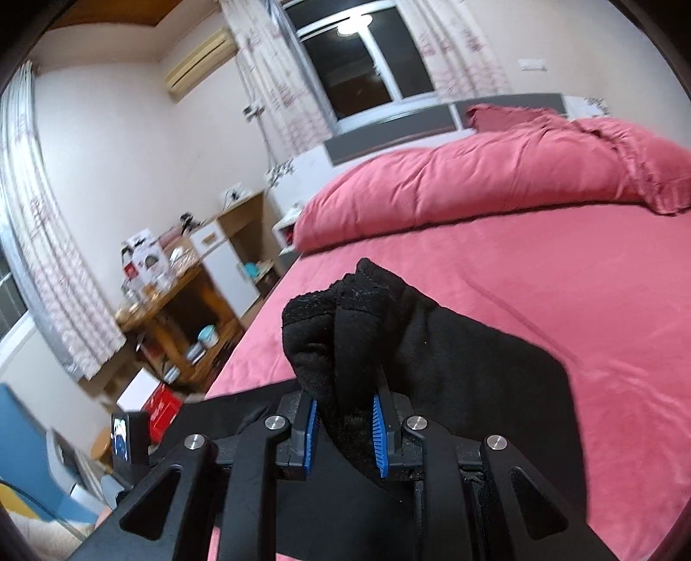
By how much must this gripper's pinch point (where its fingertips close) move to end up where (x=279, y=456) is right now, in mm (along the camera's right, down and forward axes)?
(-20, 10, -62)

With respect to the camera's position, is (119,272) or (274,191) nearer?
(119,272)

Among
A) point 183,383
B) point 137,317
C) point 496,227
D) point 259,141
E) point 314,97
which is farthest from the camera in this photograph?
point 259,141

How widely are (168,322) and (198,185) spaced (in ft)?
4.804

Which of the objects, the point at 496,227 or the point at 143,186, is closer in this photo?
the point at 496,227

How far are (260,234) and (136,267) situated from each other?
131.6 centimetres

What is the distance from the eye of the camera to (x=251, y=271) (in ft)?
6.465

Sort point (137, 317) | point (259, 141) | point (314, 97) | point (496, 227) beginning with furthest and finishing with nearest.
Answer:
point (259, 141) > point (314, 97) > point (137, 317) > point (496, 227)

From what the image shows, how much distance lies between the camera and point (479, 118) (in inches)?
48.98

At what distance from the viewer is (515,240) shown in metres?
0.468

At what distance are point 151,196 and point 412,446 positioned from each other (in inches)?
92.43

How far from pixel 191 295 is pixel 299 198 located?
1080mm

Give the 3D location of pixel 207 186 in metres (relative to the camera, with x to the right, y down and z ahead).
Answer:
(-1.293, -1.088, 2.135)

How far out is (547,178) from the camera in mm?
465

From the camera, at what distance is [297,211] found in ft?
6.214

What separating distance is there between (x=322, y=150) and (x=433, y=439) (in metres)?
1.975

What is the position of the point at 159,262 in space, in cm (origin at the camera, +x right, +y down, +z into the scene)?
(-108.4, -22.6, 128.1)

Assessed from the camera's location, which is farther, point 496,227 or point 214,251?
point 214,251

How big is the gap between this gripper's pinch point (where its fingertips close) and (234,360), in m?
0.489

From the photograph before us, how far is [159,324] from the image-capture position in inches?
43.15

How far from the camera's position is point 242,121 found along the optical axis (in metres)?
1.763

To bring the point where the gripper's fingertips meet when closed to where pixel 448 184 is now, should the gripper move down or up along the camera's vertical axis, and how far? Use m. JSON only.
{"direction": "up", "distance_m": 0.331}

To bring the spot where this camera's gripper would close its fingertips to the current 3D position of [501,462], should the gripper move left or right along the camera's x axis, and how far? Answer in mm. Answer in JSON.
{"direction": "right", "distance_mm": 43}

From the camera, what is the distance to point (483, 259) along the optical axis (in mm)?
460

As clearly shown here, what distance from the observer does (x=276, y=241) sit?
230.1 cm

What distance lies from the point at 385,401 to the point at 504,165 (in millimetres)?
692

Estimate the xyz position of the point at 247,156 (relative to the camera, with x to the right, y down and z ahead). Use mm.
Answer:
(-824, -1239, 1945)
